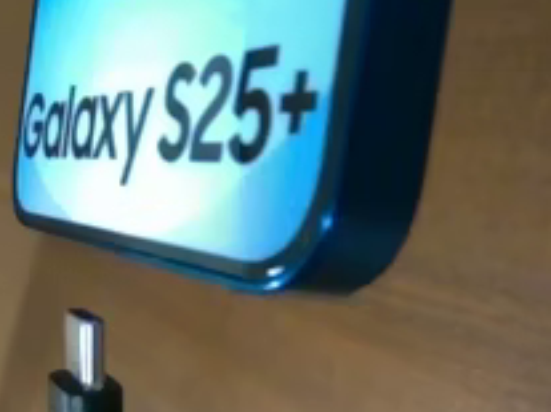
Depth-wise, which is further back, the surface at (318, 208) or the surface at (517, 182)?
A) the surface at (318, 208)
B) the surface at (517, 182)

B

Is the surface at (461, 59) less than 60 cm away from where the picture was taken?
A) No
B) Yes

B

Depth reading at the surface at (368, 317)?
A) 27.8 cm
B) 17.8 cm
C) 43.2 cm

C

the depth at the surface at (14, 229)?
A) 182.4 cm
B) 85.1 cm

B

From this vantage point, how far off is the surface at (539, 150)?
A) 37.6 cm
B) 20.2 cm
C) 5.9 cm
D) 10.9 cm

A

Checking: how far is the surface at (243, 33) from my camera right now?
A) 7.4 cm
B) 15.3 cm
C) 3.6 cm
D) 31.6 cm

A

